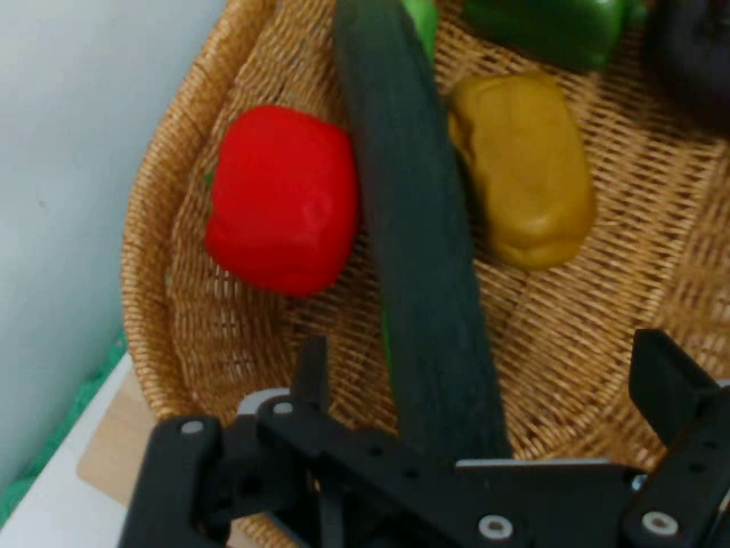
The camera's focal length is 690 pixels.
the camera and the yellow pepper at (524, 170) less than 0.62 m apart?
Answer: yep
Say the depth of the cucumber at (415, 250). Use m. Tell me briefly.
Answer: The z-distance from the camera to the cucumber at (415, 250) is 0.244 m.
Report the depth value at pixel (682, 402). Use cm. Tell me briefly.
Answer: In this image, the depth of pixel (682, 402) is roughly 15.2 cm.
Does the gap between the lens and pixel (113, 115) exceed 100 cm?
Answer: nope
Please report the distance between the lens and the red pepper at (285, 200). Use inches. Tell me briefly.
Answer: Seen from the camera, the red pepper at (285, 200) lies at a depth of 10.8 in.
